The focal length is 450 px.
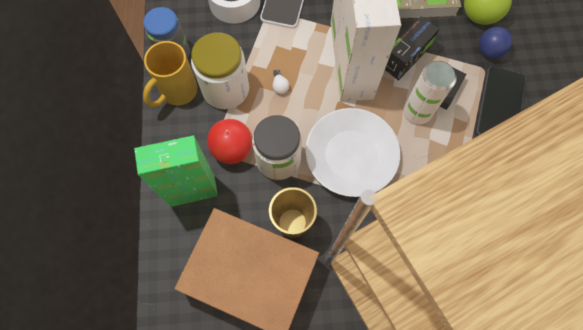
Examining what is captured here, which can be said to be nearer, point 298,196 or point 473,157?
point 473,157

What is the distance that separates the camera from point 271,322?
649mm

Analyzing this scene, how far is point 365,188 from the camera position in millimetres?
766

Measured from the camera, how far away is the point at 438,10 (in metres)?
0.887

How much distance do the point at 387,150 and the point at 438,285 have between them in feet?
1.536

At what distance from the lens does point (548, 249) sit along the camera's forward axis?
1.157ft

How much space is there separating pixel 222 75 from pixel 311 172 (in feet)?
0.735

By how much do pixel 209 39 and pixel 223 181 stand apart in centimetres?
23.9

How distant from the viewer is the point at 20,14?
697mm

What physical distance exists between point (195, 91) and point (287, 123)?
0.226m

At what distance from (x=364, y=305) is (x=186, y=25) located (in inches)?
24.32

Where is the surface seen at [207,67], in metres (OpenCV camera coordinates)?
(-0.133, -0.155, 0.723)

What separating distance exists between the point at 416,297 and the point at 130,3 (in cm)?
190.1

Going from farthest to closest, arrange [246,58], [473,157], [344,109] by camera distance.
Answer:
[246,58] > [344,109] > [473,157]

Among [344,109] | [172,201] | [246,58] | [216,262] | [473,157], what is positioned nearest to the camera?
[473,157]

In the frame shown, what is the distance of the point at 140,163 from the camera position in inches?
23.98

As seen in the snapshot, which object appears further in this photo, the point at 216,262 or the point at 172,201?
the point at 172,201

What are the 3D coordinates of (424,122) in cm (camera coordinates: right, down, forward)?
(23.9, -7.6, 81.6)

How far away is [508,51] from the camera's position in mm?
877

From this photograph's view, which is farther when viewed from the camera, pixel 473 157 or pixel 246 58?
pixel 246 58

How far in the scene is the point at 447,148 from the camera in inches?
31.87

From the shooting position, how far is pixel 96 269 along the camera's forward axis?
90.3cm

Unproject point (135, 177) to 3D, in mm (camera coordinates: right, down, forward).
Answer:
(-410, 34, 1198)
